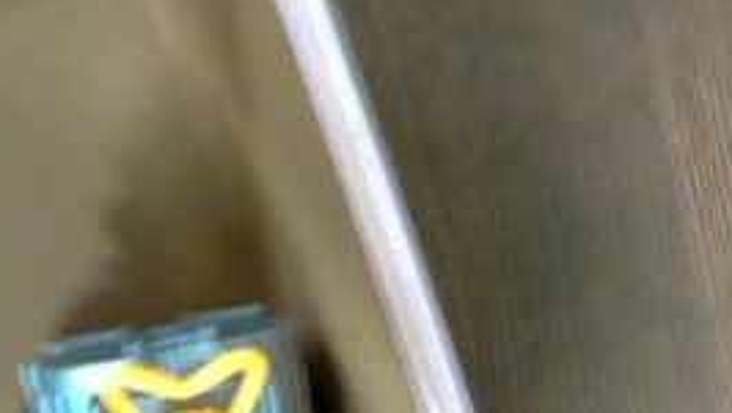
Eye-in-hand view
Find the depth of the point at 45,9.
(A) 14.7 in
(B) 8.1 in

B

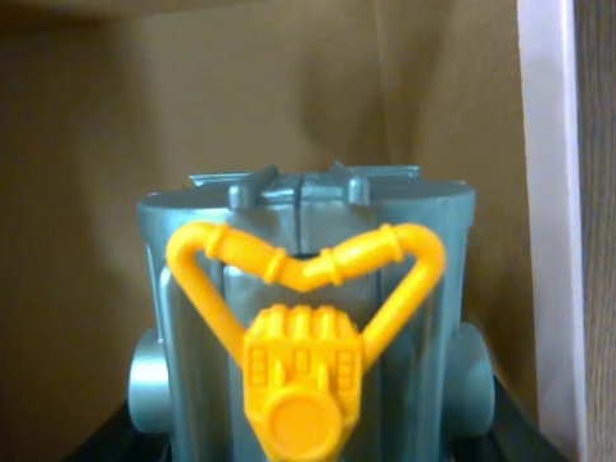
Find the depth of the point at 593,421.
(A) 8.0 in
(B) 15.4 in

A

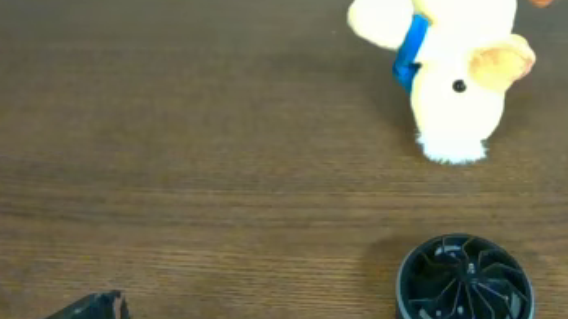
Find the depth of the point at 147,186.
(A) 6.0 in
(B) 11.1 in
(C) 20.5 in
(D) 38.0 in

B

